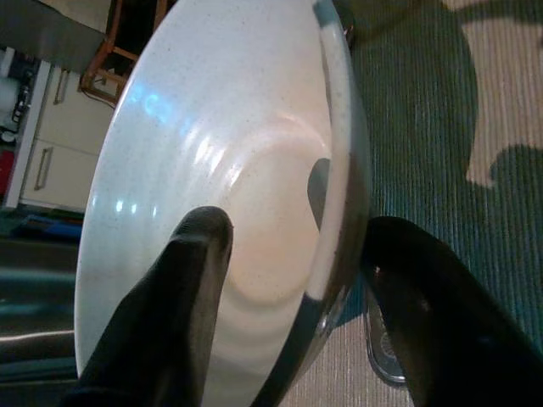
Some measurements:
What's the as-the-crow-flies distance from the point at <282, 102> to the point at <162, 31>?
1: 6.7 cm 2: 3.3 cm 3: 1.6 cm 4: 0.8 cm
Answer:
1
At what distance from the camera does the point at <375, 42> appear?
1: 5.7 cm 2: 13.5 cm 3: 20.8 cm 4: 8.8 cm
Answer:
2
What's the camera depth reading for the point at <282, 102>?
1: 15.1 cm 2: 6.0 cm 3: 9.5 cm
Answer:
1
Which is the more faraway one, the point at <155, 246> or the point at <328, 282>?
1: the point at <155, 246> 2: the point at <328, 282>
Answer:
1
